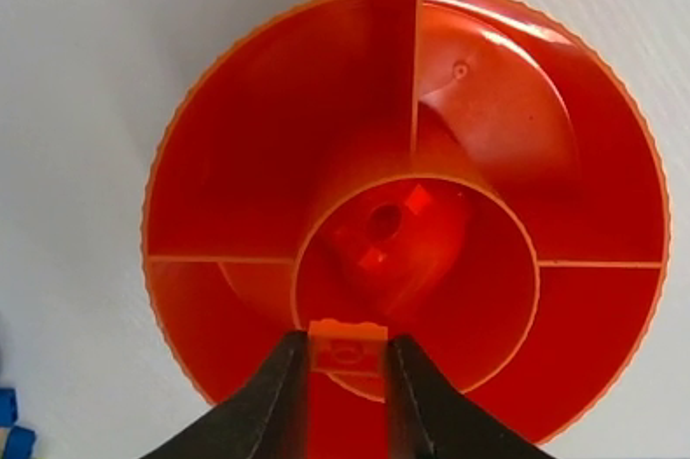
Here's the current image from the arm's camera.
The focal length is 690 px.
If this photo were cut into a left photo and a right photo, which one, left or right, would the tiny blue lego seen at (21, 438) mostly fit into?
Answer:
left
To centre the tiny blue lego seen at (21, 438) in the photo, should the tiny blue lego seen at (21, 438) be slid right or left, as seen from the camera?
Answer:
right
